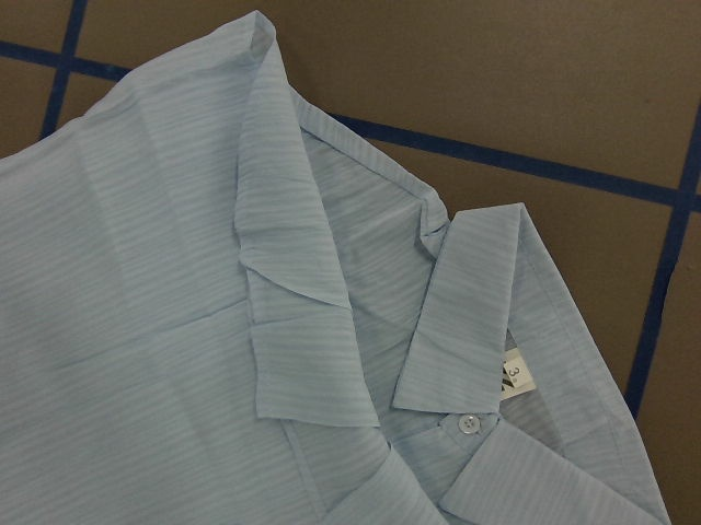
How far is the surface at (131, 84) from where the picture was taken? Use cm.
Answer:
About 31.8 centimeters.
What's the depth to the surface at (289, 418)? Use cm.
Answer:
About 30.3 centimeters.
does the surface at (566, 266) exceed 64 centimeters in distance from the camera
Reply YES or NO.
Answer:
NO.
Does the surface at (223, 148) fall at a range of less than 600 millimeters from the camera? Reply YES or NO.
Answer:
YES.
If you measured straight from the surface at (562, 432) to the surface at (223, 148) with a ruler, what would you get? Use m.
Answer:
About 0.263 meters.
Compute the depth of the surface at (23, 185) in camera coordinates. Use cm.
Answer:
About 32.3 centimeters.
